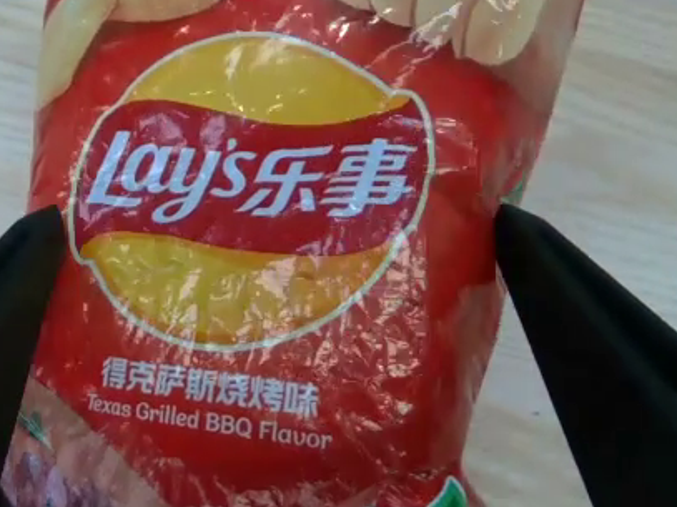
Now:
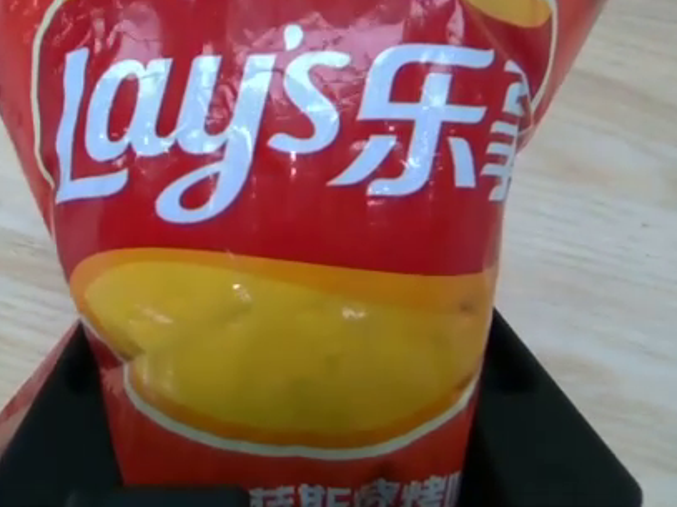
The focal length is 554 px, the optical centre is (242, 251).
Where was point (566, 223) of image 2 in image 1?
[640, 266]
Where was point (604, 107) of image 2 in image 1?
out of view
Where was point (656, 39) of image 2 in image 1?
out of view
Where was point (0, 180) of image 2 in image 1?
out of view
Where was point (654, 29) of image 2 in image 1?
out of view
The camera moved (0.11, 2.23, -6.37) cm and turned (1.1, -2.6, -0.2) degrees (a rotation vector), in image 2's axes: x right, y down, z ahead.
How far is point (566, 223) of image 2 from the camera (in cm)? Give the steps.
Same point in image 1: (640, 266)
Lens distortion: small
Corrected for the turn = (640, 266) rotated by (-1.1, 2.6, 0.2) degrees = (680, 279)
Disparity in x = 680 − 566 = 114 px
Pixels from centre = 680 − 242 = 438 px
Depth = (focal length × move right − pixels from centre × move ahead) / disparity = (554 × 0.11 − 438 × (-6.37)) / 114 = (60.94 − (-2790.06)) / 114 = 2851 / 114 = 25.0 cm
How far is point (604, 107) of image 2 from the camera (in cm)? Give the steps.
Same point in image 1: out of view, so can't triangulate
Depth by eye ≈ 26.4 cm
